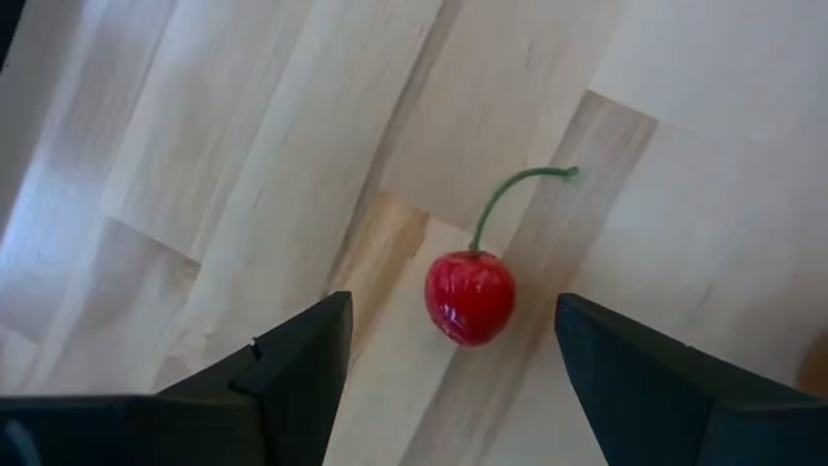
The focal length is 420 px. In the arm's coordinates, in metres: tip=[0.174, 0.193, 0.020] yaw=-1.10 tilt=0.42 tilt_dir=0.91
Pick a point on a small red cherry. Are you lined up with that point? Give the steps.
Small red cherry: pixel (468, 297)
Going straight down, the gripper lands at: (460, 304)
Gap right in the image ≈ 0.002 m
Gap up in the image ≈ 0.002 m
Image right, in the arm's axes = (cos(yaw), sin(yaw)) = (cos(-1.10), sin(-1.10)) = (0.454, -0.891)
Image up, in the arm's axes = (-sin(yaw), cos(yaw)) = (0.891, 0.454)
Move = gap right × image right + gap up × image up = 0.002 × (0.454, -0.891) + 0.002 × (0.891, 0.454) = (0.003, -0.001) m
New position = tip + move = (0.174, 0.193) + (0.003, -0.001) = (0.177, 0.192) m
Distance to move = √(0.003² + (-0.001)²) = 0.003 m
Lined up (within 0.02 m)? 0.003 < 0.02, so yes
